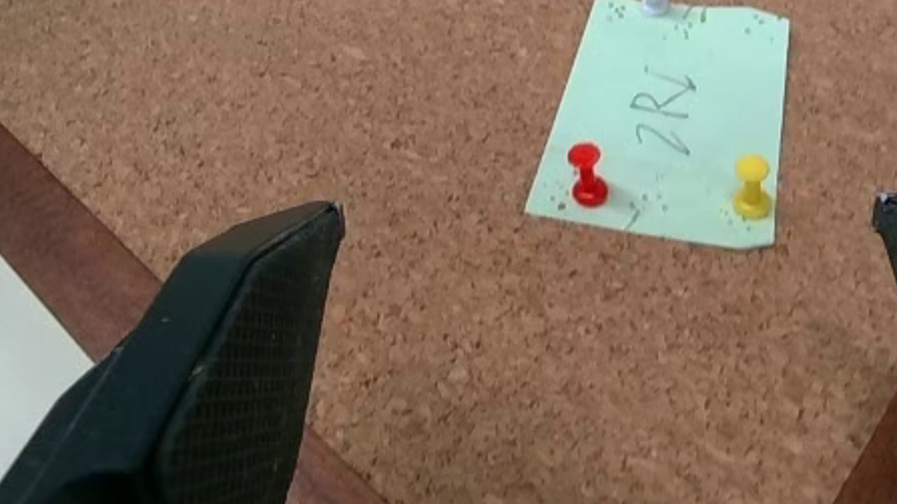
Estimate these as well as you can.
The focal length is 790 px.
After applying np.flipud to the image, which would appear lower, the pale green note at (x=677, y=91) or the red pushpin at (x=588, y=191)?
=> the pale green note
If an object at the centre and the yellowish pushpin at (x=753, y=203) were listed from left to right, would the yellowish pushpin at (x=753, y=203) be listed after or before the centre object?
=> after
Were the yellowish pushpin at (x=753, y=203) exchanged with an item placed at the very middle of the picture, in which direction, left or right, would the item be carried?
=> right
